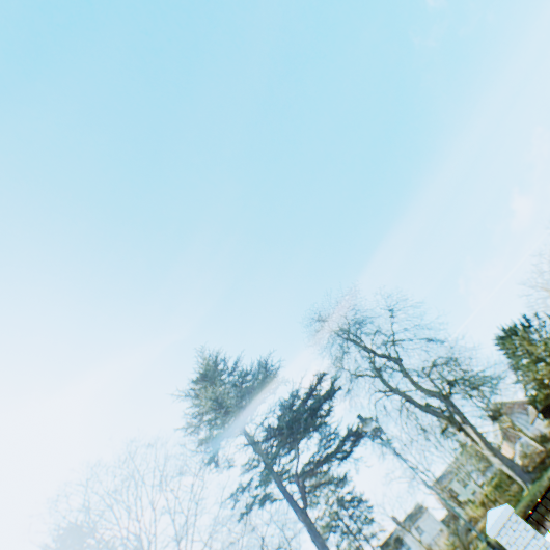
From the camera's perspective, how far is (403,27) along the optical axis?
54873 mm

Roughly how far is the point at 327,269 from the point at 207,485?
154ft

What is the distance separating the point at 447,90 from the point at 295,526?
78.0m

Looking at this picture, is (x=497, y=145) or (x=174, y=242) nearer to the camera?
(x=497, y=145)

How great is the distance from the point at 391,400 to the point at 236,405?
3020 centimetres

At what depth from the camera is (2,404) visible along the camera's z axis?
185ft

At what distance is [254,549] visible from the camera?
54.5 m

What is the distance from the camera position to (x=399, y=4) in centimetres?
5355

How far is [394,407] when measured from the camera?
60.2 m

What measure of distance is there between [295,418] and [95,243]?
2043 inches

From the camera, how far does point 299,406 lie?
6472 cm

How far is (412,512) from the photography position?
52998 millimetres

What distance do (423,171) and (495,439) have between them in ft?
153

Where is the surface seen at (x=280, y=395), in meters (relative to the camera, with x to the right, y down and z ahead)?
(1.22, 24.41, 65.76)

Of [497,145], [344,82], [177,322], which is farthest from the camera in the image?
[177,322]

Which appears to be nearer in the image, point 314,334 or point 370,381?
point 370,381

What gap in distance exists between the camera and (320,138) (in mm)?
64809

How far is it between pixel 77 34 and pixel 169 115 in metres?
17.4

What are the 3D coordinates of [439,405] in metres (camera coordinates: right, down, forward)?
(29.23, 23.20, 57.69)

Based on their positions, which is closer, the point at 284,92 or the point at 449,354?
the point at 449,354

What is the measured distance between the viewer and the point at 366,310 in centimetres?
6564

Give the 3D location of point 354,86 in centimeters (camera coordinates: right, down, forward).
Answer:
(1419, -3333, 6026)

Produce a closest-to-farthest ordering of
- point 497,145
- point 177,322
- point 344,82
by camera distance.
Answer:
point 497,145 < point 344,82 < point 177,322
